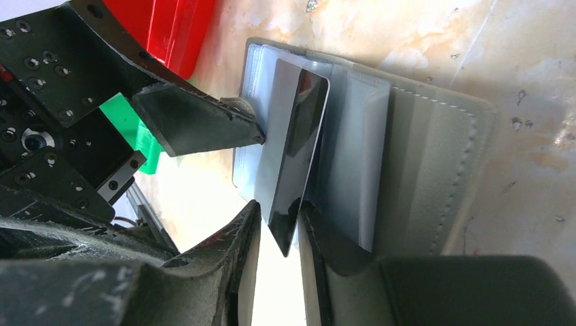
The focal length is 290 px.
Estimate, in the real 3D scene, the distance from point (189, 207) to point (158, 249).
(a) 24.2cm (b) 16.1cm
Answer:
(a)
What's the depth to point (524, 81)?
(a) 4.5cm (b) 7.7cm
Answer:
(b)
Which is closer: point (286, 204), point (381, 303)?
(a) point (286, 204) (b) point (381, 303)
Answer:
(b)
